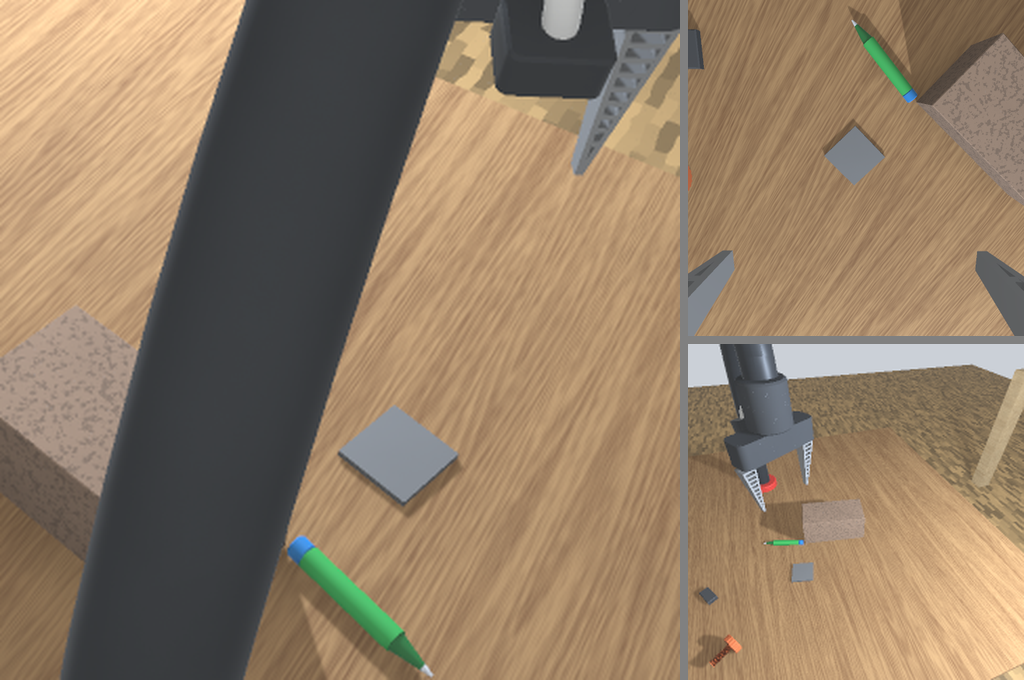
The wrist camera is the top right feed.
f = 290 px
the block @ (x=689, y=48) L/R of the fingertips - left
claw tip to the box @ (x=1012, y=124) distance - 226 mm
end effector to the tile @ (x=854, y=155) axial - 240 mm
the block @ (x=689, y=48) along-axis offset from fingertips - 232 mm
